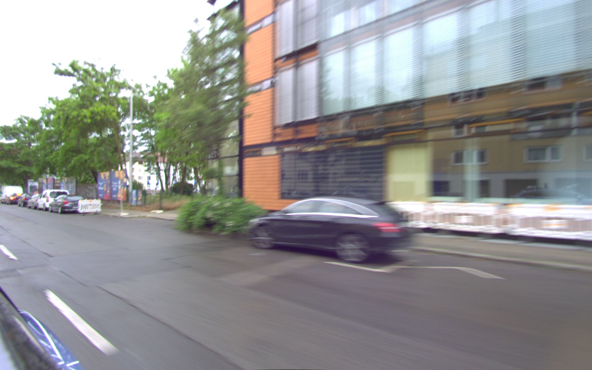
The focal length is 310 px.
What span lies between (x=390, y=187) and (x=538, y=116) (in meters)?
4.74

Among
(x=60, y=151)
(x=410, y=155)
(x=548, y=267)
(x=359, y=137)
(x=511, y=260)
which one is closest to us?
(x=548, y=267)

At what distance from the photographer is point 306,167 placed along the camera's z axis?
13.9m

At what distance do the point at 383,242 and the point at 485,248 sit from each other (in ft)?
15.4

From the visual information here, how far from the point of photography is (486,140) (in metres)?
9.24

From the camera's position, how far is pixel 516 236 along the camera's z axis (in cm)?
850

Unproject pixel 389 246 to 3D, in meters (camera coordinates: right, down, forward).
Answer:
(1.96, 1.21, 6.14)

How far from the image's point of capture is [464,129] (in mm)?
9513

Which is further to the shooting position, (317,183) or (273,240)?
(317,183)

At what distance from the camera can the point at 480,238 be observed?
908 cm

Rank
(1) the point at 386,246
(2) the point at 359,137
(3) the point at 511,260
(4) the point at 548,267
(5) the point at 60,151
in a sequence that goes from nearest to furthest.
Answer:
(1) the point at 386,246, (4) the point at 548,267, (3) the point at 511,260, (2) the point at 359,137, (5) the point at 60,151

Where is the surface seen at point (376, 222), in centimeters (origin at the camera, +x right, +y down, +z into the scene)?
(174, 77, 632)

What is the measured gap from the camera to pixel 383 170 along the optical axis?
11.3m

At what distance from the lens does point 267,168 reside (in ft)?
50.6

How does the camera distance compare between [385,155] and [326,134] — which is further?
[326,134]

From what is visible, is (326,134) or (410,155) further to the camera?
(326,134)

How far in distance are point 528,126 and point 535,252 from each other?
348cm

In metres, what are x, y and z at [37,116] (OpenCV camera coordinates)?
(-27.39, -7.03, 33.12)

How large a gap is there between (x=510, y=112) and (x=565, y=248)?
3814 mm

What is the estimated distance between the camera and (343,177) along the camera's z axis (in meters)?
12.5

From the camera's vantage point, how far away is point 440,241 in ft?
31.8

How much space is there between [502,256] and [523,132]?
349cm

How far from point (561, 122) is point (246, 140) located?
1279cm
